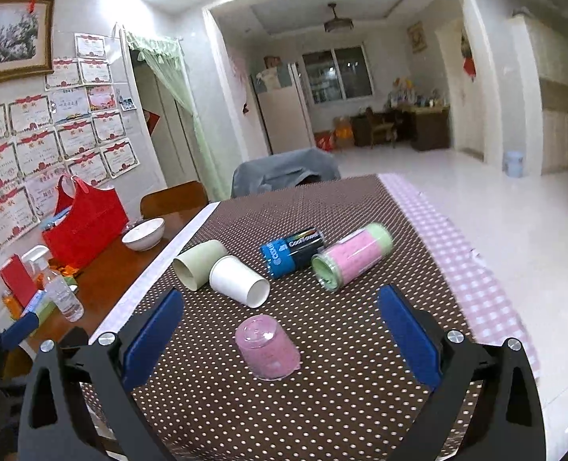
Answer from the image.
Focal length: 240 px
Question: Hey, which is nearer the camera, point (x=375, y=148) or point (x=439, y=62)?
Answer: point (x=439, y=62)

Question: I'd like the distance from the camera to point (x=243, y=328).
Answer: 0.27m

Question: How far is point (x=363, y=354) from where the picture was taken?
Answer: 0.26m

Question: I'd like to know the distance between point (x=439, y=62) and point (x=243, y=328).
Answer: 4.40m

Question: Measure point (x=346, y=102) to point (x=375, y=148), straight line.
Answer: 1.21m

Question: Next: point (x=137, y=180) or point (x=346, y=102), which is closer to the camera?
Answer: point (x=137, y=180)

